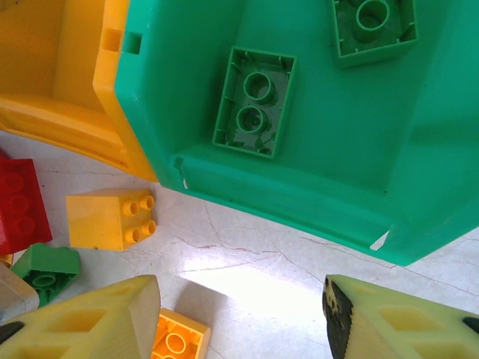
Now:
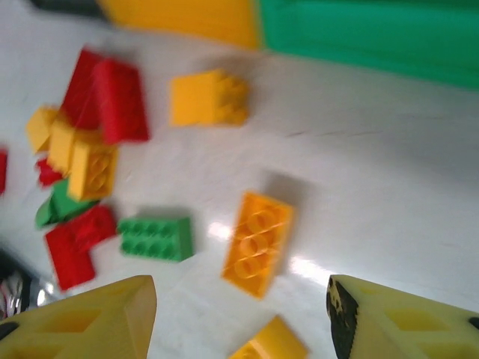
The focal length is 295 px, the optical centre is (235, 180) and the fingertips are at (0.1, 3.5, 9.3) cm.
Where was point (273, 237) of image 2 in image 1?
[190, 352]
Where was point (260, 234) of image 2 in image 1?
[176, 354]
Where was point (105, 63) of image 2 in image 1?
out of view
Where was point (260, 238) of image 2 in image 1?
[177, 357]
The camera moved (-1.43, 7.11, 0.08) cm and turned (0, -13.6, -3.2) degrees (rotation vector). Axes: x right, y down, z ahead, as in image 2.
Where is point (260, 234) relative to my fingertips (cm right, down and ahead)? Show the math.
In image 1: (176, 354)
Lens distortion: small
Corrected for the turn = (176, 354) rotated by (0, 13.6, 3.2) degrees = (237, 349)
Shift in y = 349 - 234 = 115 px
Pixels from centre = 349 - 180 = 169 px
Depth = (focal length * move down - pixels from centre * move ahead) / shift = (295 * 7.11 - 169 * 0.08) / 115 = (2097.45 - 13.52) / 115 = 2083.93 / 115 = 18.1 cm
Right of the camera = (x - centre x) * depth / focal length = (260 - 235) * 18.1 / 295 = 1.5 cm
Down from the camera = (y - centre y) * depth / focal length = (234 - 180) * 18.1 / 295 = 3.3 cm
From the fingertips = (right, down, depth) - fingertips = (1.5, 3.3, 18.1) - (0.1, 3.5, 9.3) = (1.4, -0.2, 8.8) cm
Between the fingers? no
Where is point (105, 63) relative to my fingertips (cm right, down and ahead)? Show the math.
In image 1: out of view, so can't triangulate
Depth by eye: about 22.1 cm
Right of the camera: about -9.9 cm
Down from the camera: about -8.8 cm
From the fingertips = (right, down, depth) - fingertips = (-9.9, -8.8, 22.1) - (0.1, 3.5, 9.3) = (-10.0, -12.3, 12.8) cm
Between the fingers? no
